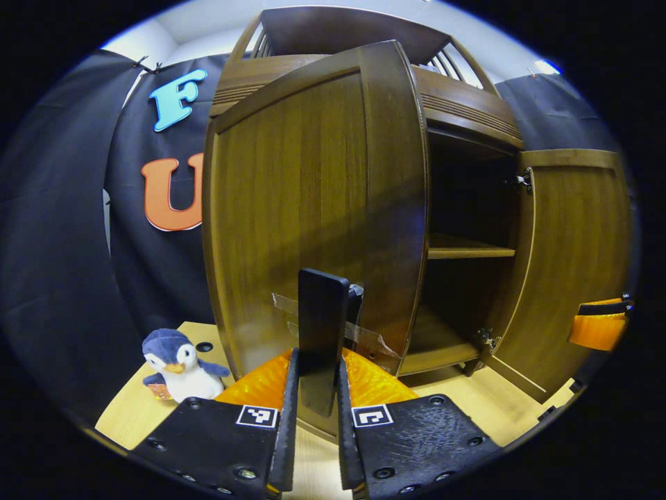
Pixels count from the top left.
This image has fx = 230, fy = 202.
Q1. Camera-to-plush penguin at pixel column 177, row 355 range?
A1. 10.2 inches

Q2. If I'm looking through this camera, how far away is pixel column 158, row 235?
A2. 21.9 inches

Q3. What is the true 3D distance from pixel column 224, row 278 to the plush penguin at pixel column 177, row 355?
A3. 7.4 inches

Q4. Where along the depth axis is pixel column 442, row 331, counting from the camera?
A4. 19.3 inches

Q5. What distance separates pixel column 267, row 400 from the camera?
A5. 2.8 inches

